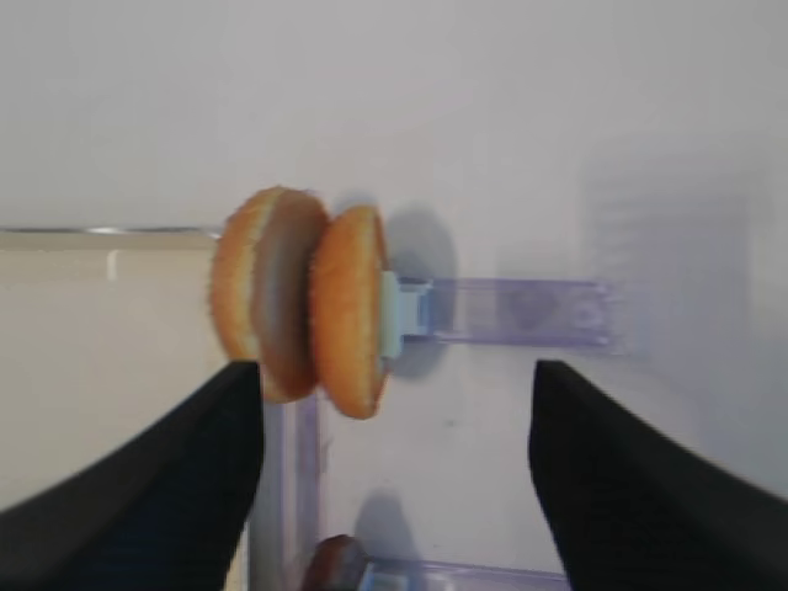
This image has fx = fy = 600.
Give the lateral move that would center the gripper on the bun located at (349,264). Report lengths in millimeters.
17 mm left
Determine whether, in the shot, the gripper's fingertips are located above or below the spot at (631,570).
above
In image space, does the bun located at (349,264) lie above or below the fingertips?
above
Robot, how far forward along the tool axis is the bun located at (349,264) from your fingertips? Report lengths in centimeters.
10.7 cm
